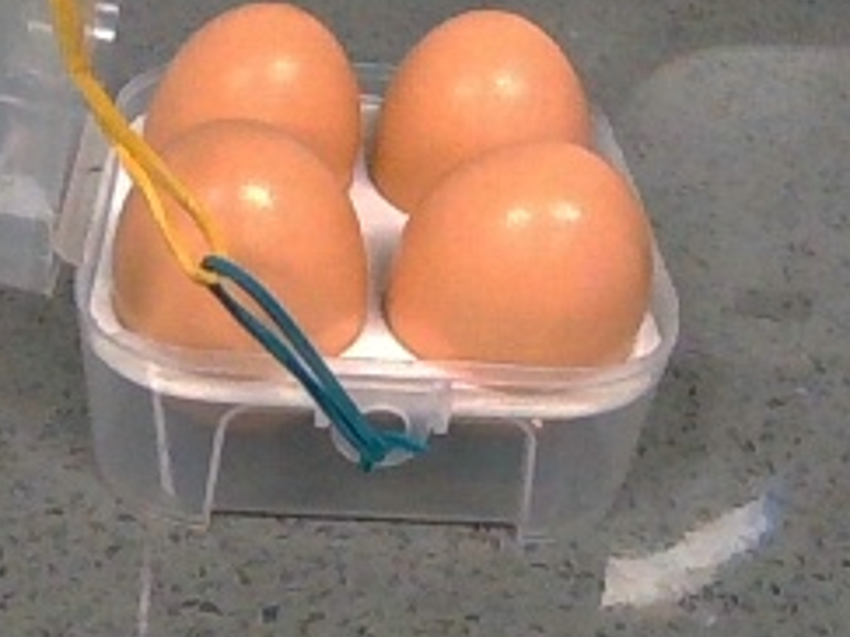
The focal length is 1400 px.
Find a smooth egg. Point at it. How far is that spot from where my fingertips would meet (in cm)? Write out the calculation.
Where the fingertips would meet: at (382, 515), depth: about 10.2 cm
Smooth egg: at (522, 260), depth: about 21.3 cm
Forward = object depth - fingertip depth = 21.3 - 10.2 = 11.1 cm
Right of the fingertips: about 3.1 cm
Down from the fingertips: about -1.5 cm
Distance = sqrt(forward^2 + right^2 + down^2) = sqrt(11.1^2 + 3.1^2 + (-1.5)^2) = 11.6 cm
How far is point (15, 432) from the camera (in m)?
0.25
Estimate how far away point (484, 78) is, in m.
0.26
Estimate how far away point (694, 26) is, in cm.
41.9
